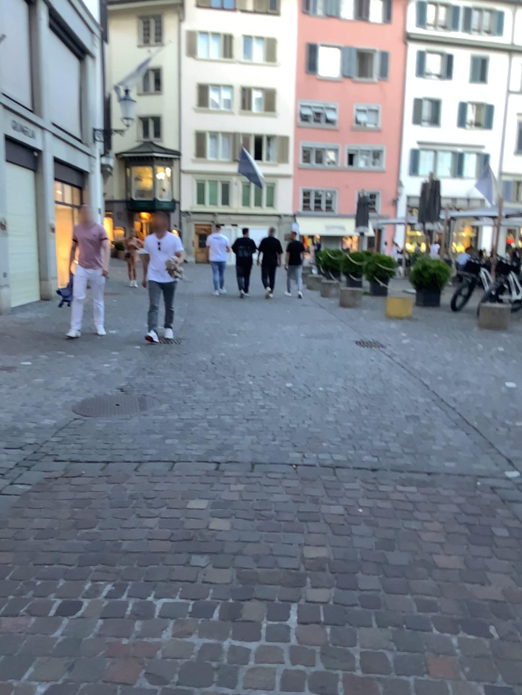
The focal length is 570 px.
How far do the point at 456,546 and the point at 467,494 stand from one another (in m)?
0.59

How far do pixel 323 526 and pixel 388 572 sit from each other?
440 mm

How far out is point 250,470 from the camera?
3.33 meters

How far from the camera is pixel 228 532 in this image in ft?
8.46

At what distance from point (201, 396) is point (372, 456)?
5.89 feet

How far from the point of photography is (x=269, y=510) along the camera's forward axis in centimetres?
280

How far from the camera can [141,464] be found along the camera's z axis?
3.41m

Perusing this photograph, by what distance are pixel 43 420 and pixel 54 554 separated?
2.01 metres

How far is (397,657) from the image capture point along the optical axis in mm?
1811

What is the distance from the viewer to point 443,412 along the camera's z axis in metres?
4.50

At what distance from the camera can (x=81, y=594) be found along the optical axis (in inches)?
84.1

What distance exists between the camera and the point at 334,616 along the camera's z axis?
200 cm

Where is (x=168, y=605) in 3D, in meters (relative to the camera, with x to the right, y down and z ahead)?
(-0.33, 0.95, 2.05)

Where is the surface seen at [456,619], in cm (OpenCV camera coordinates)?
(69, 97, 200)

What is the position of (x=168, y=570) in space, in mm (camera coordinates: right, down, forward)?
(-362, 914, 2275)

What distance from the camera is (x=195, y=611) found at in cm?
202
